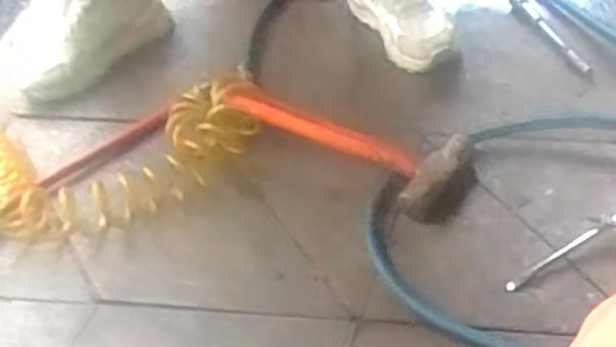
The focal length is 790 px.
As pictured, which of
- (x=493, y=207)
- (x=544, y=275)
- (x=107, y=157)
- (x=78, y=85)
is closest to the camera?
(x=544, y=275)

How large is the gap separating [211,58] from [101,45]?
16.0 centimetres

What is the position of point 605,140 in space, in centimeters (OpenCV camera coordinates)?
(35.4, -4.1, 90.2)

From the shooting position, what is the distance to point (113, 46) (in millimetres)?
1204

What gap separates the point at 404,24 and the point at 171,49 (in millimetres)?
362

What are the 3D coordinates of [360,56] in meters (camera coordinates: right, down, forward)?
(0.076, -0.161, 1.116)

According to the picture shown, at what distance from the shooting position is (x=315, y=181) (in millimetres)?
938

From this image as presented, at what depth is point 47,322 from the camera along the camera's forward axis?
920mm

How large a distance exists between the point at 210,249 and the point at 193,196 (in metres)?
0.076

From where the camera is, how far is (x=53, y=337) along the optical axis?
89.8 cm

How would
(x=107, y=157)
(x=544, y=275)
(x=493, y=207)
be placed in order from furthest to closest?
1. (x=107, y=157)
2. (x=493, y=207)
3. (x=544, y=275)

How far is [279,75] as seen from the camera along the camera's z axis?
1127 mm

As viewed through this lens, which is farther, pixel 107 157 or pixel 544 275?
pixel 107 157

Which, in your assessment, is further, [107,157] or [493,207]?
[107,157]

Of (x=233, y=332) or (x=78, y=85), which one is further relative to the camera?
(x=78, y=85)

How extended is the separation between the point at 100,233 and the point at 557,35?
63.0cm

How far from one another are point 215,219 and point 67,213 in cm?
17.1

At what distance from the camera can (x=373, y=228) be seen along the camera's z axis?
2.887 ft

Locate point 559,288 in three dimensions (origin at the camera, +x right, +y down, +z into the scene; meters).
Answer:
(0.253, 0.115, 0.762)

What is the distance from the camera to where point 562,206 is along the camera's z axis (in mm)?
848

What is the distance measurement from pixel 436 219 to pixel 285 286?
17.9 cm

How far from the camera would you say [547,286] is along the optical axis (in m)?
0.767

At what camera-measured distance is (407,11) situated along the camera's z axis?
41.76 inches
